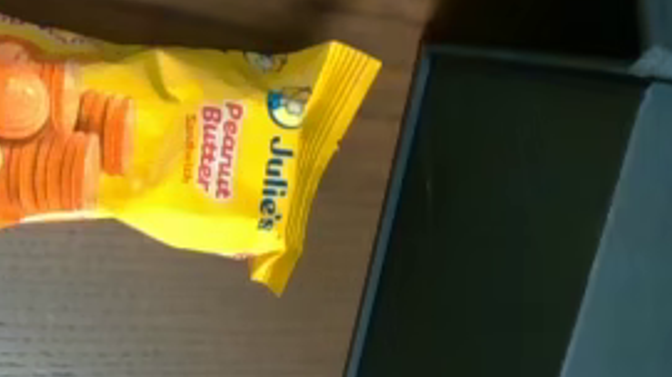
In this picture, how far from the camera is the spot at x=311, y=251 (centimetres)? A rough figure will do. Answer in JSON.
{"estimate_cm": 24}
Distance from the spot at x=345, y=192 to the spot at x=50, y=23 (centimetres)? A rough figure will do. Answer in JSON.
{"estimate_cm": 10}
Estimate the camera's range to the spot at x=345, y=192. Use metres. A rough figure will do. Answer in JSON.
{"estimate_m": 0.24}
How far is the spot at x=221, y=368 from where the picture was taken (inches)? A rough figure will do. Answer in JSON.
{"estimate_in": 9}
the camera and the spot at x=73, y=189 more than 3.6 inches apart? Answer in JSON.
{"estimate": true}
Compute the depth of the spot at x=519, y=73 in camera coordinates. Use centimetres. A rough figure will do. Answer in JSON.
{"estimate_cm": 21}
